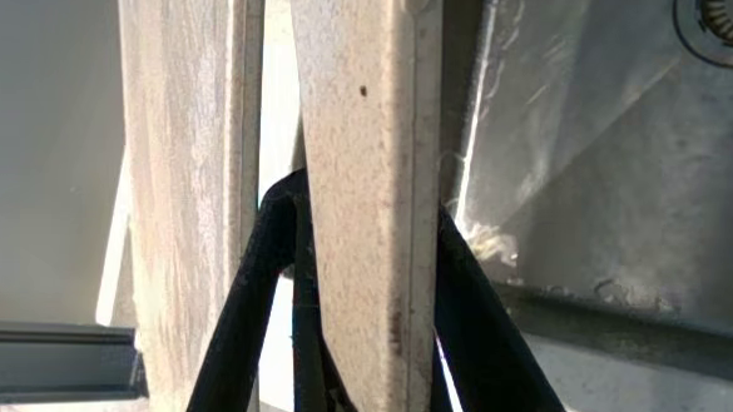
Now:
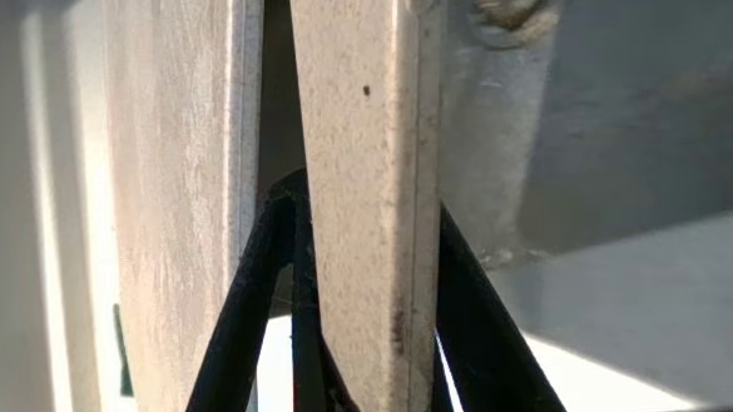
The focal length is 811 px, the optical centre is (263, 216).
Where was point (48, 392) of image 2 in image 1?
[73, 271]
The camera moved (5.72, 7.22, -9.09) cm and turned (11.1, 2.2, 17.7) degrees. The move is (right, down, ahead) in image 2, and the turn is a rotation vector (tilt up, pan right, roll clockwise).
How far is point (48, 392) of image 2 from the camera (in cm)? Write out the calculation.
Same point in image 1: (73, 271)
Lens distortion: small
With the camera's turn undone = (73, 271) rotated by (-11.1, -2.2, -17.7) degrees = (84, 496)
Disparity in y = 496 − 392 = 104 px
Pixels from centre = 496 − 216 = 280 px
Depth = (focal length × move down − pixels from centre × move ahead) / disparity = (811 × 7.22 − 280 × (-9.09)) / 104 = (5855.42 − (-2545.2)) / 104 = 8400.62 / 104 = 80.8 cm
